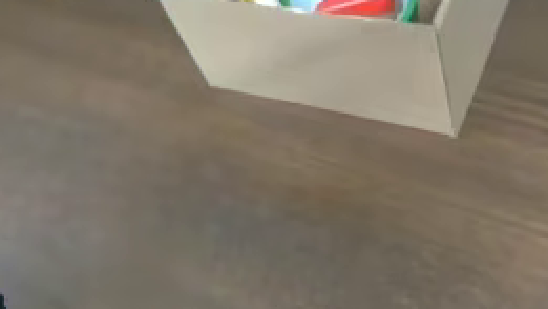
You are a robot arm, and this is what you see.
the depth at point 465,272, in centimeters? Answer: 37.2
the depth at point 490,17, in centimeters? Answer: 43.4
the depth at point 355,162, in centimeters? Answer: 43.5
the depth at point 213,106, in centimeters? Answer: 50.2
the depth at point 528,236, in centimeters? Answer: 37.1
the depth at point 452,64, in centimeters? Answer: 38.2
